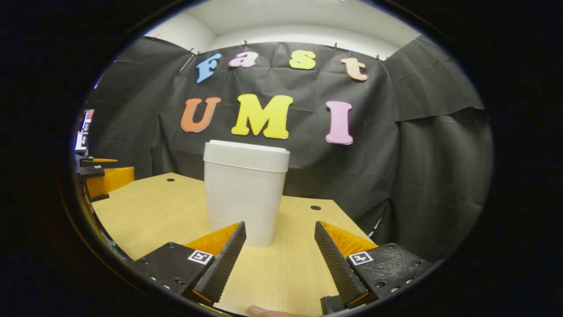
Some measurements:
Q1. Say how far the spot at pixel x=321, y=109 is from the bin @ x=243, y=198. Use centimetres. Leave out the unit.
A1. 72.2

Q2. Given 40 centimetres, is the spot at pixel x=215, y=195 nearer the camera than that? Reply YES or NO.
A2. YES

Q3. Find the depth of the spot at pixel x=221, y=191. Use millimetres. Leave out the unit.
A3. 290

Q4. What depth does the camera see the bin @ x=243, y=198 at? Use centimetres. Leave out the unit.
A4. 29.0

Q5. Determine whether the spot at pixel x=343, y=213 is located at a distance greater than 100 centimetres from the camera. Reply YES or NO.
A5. NO

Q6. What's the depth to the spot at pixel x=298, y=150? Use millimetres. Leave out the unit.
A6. 781

